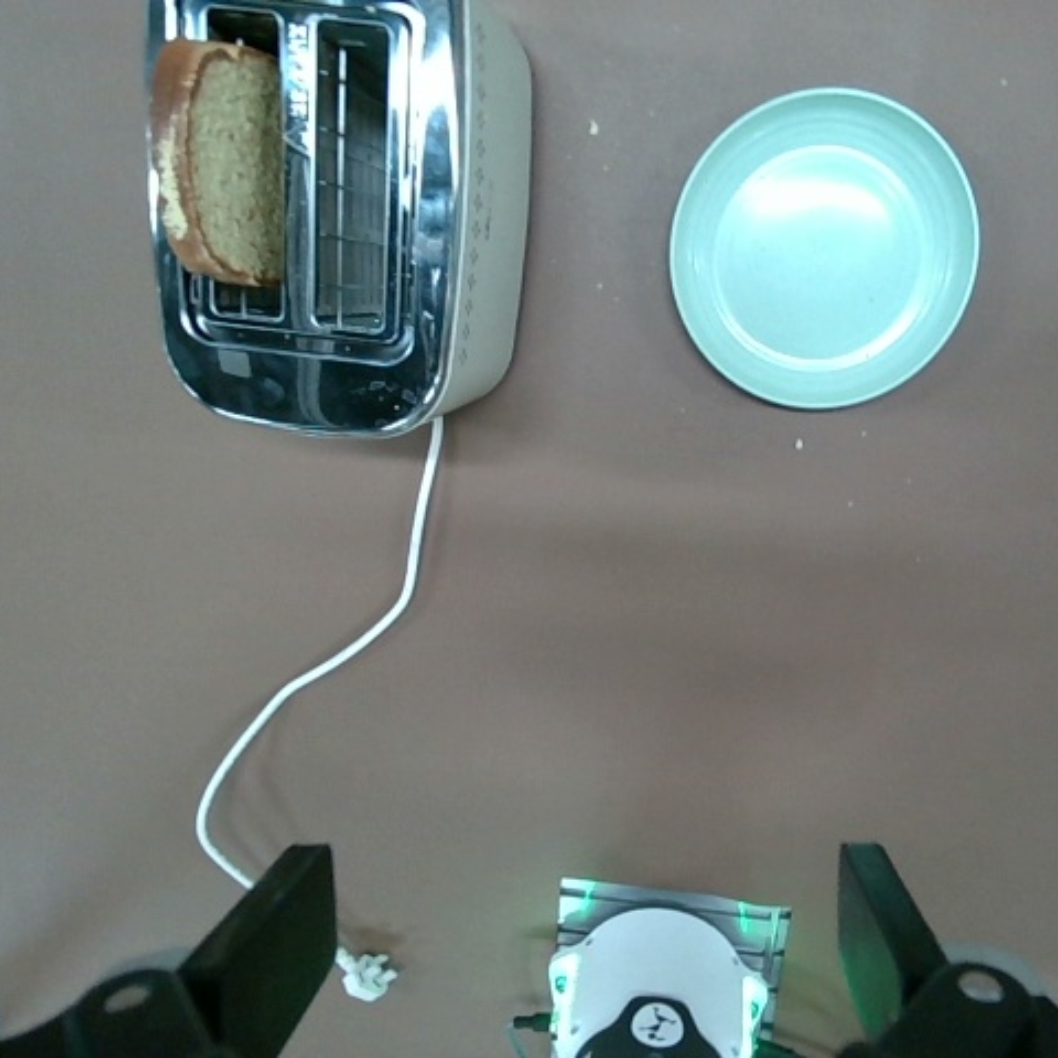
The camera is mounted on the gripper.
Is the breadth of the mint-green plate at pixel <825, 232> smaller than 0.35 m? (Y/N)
Y
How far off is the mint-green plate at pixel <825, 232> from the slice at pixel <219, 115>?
0.362 m
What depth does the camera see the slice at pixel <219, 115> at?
0.380 m
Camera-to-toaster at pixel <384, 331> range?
0.425 m
